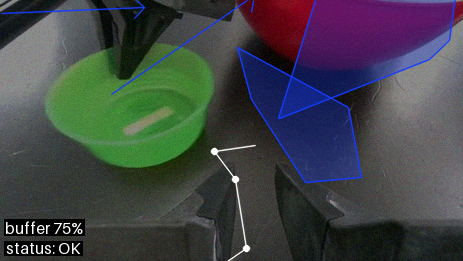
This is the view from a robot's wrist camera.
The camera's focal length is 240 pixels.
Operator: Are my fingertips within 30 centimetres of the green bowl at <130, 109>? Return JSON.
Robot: {"value": true}
